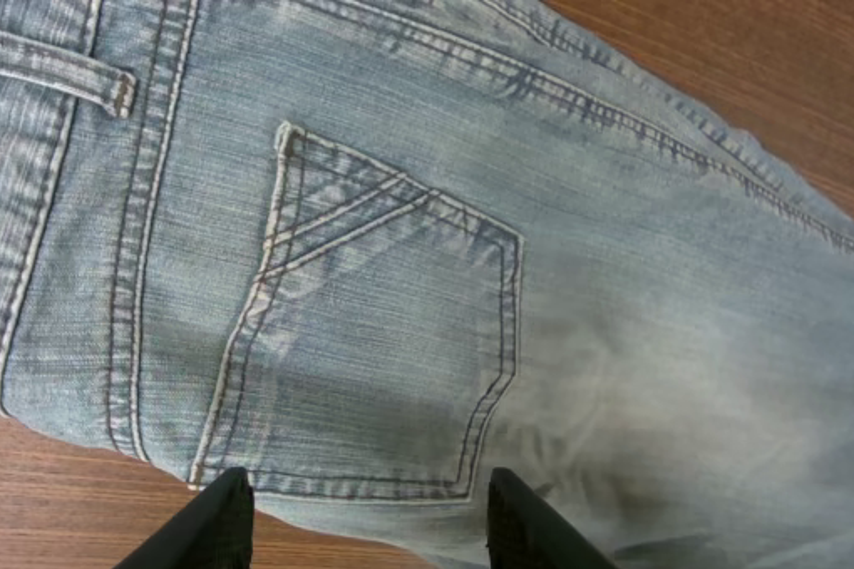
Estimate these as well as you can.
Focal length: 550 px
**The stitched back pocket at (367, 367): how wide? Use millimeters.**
119

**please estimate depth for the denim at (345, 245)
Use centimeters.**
21.3

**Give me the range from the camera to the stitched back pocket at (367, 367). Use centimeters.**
22.4

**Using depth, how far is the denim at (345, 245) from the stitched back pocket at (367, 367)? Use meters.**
0.051

